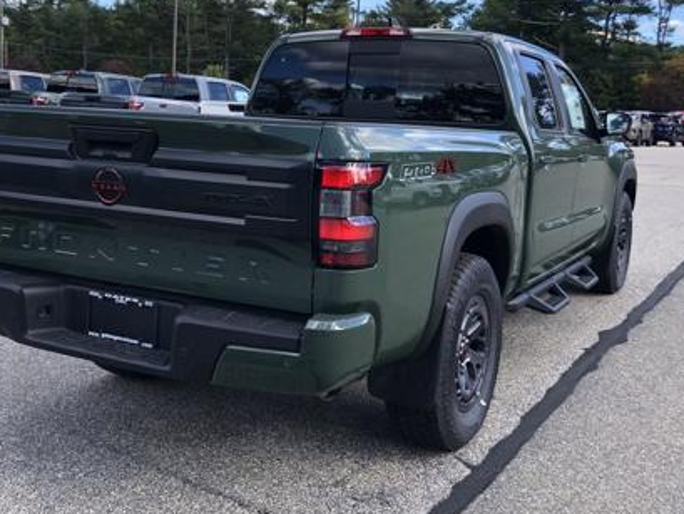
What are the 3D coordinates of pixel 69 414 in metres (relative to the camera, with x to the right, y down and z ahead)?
(-1.35, 0.77, 4.05)

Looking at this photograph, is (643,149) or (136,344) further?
(643,149)

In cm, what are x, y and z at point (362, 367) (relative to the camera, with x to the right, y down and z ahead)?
(7, 39, 297)

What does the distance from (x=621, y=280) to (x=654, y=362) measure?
7.18 feet

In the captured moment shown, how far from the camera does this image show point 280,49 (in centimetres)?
514

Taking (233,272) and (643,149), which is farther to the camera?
(643,149)

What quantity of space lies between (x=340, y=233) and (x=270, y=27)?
256ft

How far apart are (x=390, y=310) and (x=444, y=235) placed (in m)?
0.48

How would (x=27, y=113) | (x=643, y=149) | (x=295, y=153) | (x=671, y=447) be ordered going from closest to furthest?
1. (x=295, y=153)
2. (x=27, y=113)
3. (x=671, y=447)
4. (x=643, y=149)

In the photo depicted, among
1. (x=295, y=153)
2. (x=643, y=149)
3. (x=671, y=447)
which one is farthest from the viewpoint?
(x=643, y=149)

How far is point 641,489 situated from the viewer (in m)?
3.53

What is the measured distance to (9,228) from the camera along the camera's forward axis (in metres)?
3.51

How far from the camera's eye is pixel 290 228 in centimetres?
285

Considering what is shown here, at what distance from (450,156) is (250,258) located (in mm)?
1008

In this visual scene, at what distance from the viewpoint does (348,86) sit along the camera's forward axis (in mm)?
4815

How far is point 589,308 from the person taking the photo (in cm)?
670

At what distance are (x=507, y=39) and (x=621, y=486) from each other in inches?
101

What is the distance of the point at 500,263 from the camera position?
4190 mm

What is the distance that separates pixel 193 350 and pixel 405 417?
1108mm

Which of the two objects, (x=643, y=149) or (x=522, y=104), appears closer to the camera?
(x=522, y=104)

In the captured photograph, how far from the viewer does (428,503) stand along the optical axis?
334 centimetres

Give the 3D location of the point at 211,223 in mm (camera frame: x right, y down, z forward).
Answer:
(-475, -122, 2972)

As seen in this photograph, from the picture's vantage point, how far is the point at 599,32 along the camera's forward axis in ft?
246
